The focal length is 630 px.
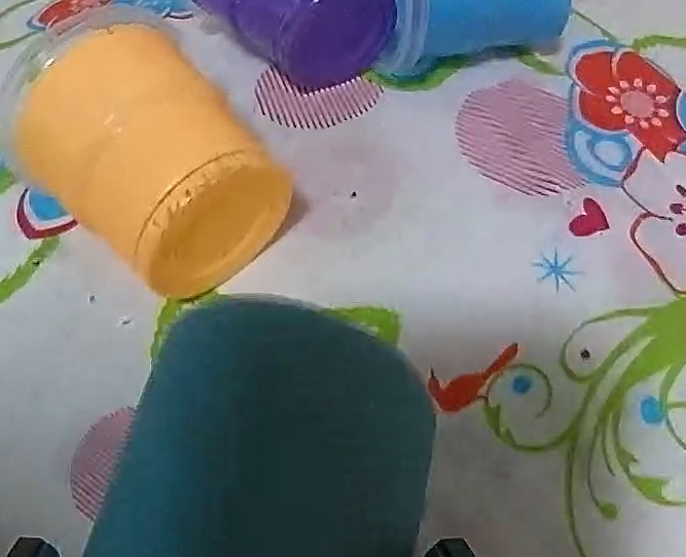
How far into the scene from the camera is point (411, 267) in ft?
0.66

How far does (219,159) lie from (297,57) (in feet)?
0.28

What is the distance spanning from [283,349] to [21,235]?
0.16 meters

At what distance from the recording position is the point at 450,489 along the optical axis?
160mm

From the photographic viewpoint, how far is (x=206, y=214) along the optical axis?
0.564ft

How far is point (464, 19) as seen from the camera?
226 mm

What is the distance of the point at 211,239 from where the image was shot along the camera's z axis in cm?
18.3

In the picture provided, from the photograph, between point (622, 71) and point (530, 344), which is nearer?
point (530, 344)

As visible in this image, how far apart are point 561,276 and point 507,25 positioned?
108 mm

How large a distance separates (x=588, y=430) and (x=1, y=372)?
0.19 m

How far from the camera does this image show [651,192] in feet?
0.71

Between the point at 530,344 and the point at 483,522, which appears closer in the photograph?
the point at 483,522

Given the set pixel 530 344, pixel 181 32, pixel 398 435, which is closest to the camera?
pixel 398 435

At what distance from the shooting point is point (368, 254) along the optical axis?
205 millimetres

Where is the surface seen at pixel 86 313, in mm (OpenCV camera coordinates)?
(-85, 10, 200)

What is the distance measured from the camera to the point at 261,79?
10.36 inches

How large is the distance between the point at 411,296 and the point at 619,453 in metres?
0.08

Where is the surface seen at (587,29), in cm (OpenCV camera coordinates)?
(12.1, -12.4, 27.7)

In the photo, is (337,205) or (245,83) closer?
(337,205)

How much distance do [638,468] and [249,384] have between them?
11.6 cm

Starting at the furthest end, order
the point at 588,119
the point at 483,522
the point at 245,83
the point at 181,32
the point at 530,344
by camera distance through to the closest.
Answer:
the point at 181,32 > the point at 245,83 > the point at 588,119 > the point at 530,344 > the point at 483,522

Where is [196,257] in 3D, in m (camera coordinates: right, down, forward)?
(-0.043, -0.007, 0.184)

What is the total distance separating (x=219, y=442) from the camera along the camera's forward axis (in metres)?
0.10
